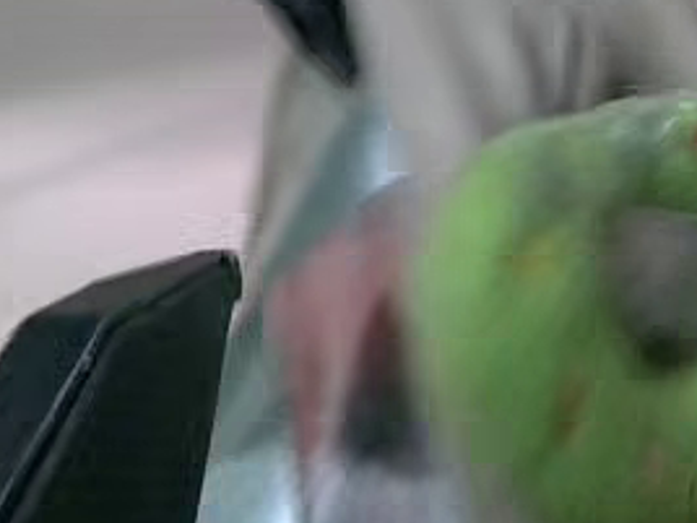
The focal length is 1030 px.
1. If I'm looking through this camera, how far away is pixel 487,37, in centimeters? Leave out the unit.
15.6
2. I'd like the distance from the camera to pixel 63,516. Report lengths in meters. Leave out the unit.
0.069
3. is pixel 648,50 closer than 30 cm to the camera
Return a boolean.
True
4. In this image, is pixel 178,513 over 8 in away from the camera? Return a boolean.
False
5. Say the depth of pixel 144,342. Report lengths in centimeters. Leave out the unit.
8.2
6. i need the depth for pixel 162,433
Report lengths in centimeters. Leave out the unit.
8.4
